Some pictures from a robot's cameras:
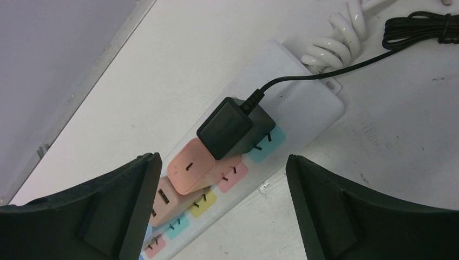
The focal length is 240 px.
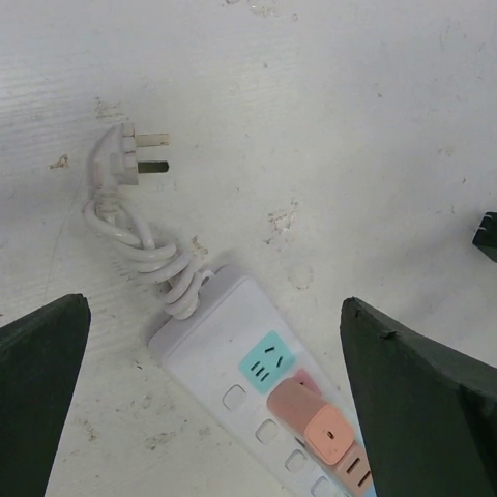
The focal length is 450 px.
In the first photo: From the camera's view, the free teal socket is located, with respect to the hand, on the right.
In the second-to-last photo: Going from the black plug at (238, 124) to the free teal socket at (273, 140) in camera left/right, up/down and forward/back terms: 29 millimeters to the right, 11 millimeters down and 39 millimeters forward.
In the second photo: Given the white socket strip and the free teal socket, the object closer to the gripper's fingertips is the white socket strip.
